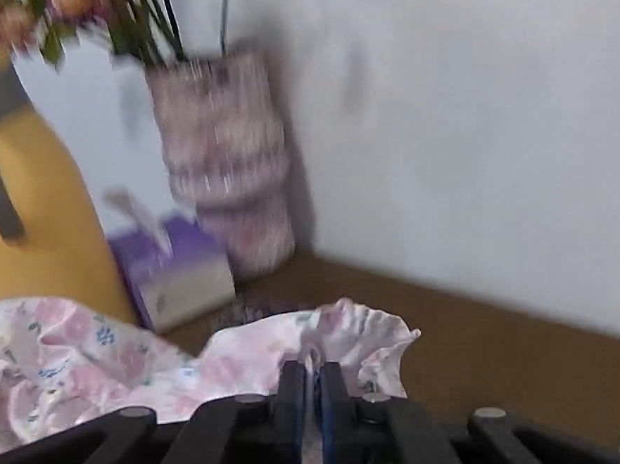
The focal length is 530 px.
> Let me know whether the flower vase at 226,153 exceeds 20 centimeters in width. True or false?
false
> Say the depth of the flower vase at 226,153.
50.9 centimeters from the camera.
